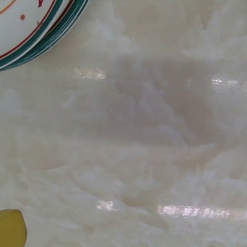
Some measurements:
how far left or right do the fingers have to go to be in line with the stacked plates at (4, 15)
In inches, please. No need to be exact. Maybe 4 in to the left.
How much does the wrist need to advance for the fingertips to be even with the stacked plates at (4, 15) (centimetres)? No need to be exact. Still 10 cm.
